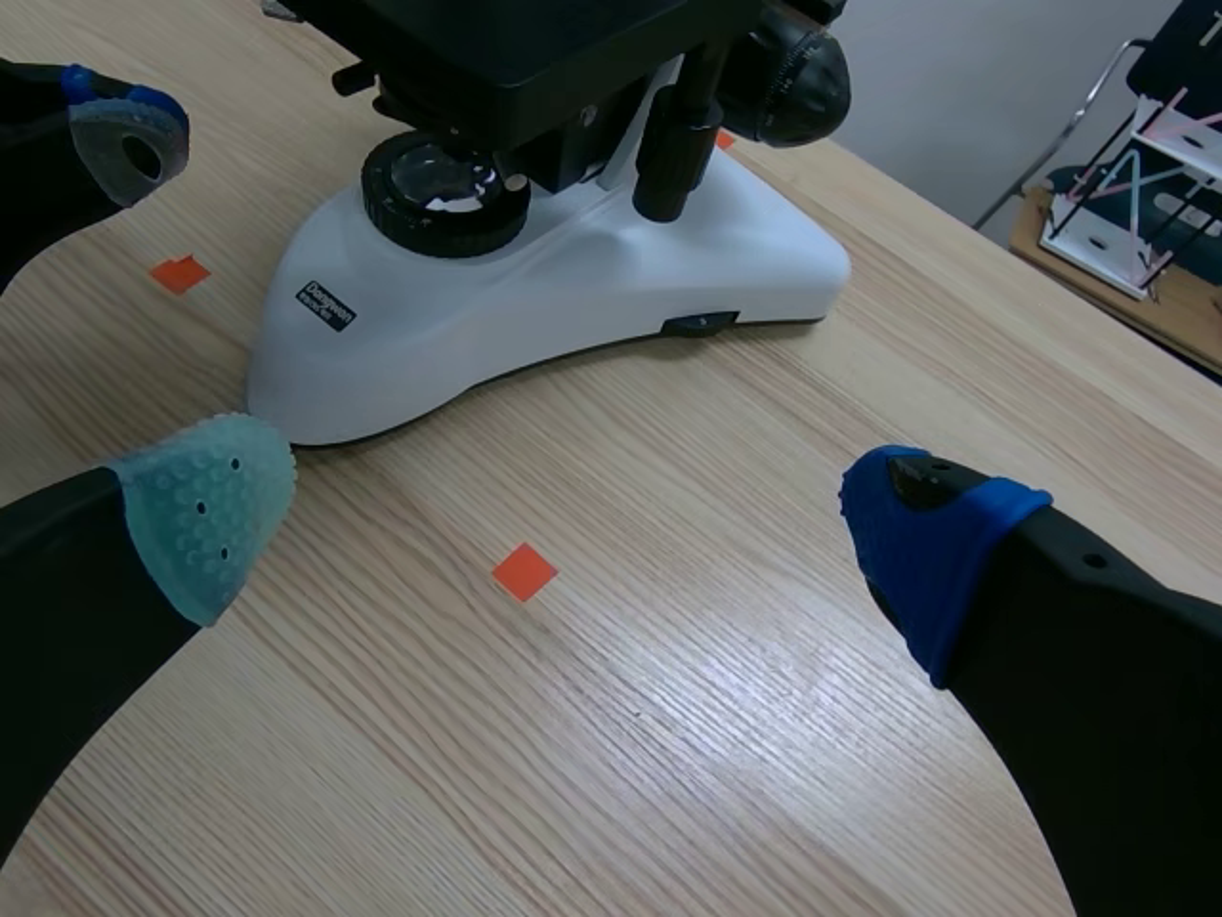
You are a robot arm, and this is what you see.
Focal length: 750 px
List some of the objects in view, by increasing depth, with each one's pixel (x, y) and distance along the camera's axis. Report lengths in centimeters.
1. white microscope: [562, 186], 29.3 cm
2. orange square sticker: [524, 572], 30.4 cm
3. orange square sticker: [178, 276], 34.4 cm

